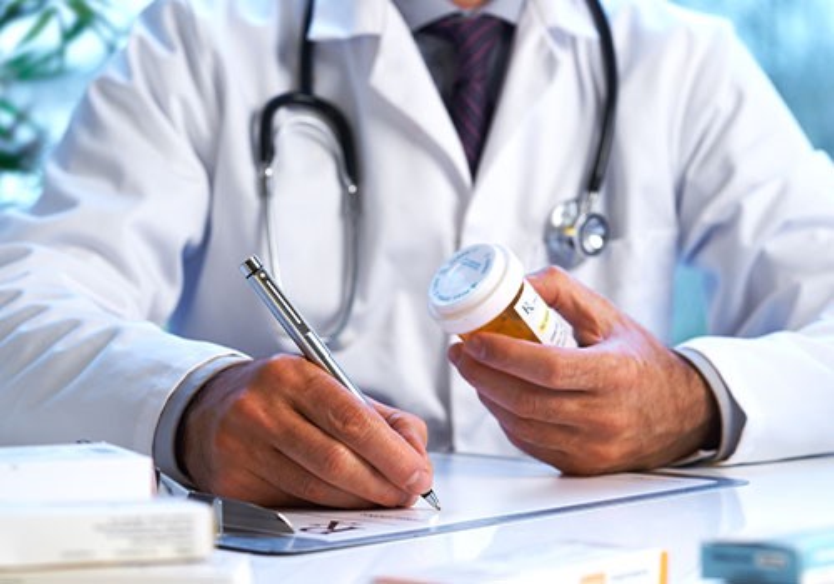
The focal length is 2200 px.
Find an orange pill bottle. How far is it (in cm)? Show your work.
Location: (492, 297)
Edge pixels: (436, 272), (572, 336)
Span in pixels = √((572 − 436)² + (336 − 272)²) = 150 px
True span ≈ 6.7 cm
Depth = focal length × true span ÷ span in pixels = 2200 × 6.7 ÷ 150 = 98.3 cm
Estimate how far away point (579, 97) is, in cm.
133.9
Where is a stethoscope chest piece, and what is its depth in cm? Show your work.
Location: (574, 234)
Edge pixels: (549, 261), (594, 212)
Span in pixels = √((594 − 549)² + (261 − 212)²) = 67 px
True span ≈ 3.9 cm
Depth = focal length × true span ÷ span in pixels = 2200 × 3.9 ÷ 67 = 128.1 cm
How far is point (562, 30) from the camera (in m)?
1.330
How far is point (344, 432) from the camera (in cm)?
95.0
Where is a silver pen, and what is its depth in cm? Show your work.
Location: (301, 332)
Edge pixels: (244, 262), (437, 509)
Span in pixels = √((437 − 244)² + (509 − 262)²) = 313 px
True span ≈ 13.7 cm
Depth = focal length × true span ÷ span in pixels = 2200 × 13.7 ÷ 313 = 96.3 cm
